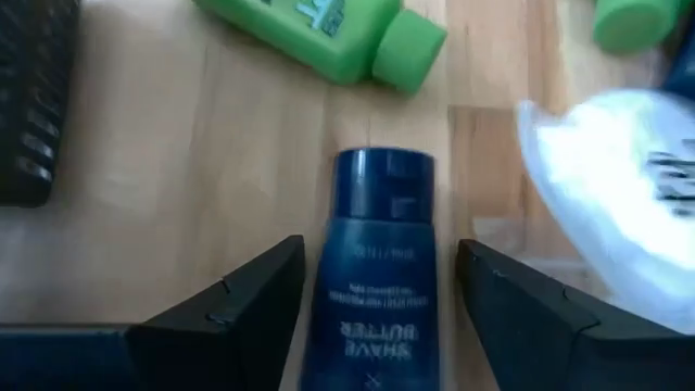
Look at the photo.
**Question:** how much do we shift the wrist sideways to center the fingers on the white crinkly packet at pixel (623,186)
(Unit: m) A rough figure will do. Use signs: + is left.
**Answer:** -0.05

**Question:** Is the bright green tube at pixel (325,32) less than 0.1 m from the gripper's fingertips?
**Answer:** Yes.

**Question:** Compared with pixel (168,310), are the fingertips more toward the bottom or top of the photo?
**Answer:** Top.

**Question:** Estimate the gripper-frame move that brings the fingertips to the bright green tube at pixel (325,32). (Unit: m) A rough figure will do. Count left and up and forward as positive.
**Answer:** 0.02, 0.07, 0.02

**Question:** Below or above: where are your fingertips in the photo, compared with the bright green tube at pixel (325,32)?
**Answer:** Below.

